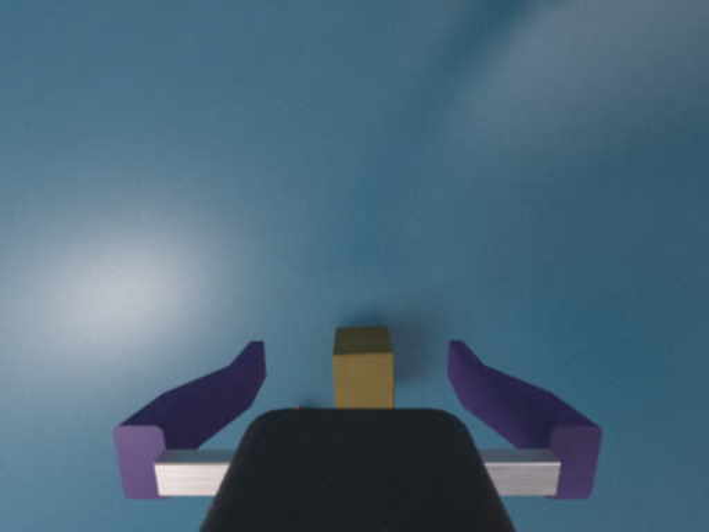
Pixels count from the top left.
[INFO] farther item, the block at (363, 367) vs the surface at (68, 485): surface at (68, 485)
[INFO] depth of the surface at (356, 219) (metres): 0.26
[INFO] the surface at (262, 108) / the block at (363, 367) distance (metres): 0.20
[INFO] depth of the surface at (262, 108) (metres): 0.24
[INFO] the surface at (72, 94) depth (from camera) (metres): 0.24
